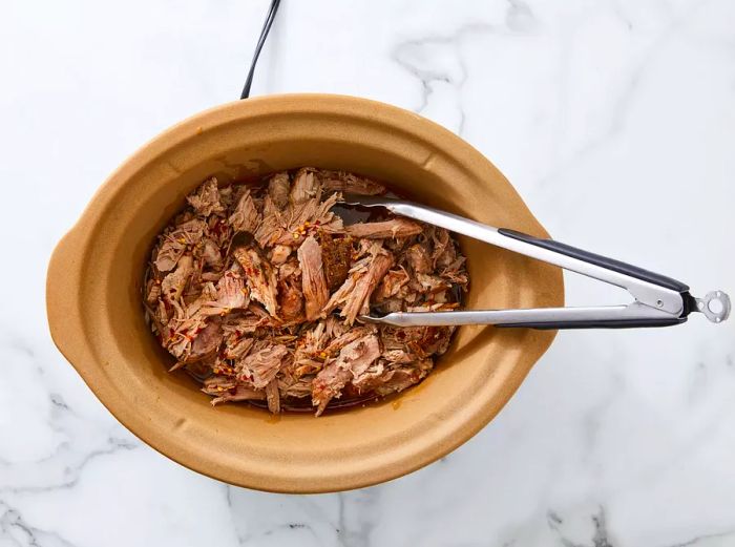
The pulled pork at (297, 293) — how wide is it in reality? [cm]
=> Best guess: 22.6 centimeters.
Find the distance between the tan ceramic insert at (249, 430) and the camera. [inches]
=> Its depth is about 32.7 inches.
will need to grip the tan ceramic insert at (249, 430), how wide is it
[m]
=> roughly 0.346 meters
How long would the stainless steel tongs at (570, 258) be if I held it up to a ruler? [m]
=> Roughly 0.261 meters.
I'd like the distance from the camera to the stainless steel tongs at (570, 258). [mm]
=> 769 millimeters or so.
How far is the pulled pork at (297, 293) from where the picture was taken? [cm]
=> 85.1 centimeters, roughly.
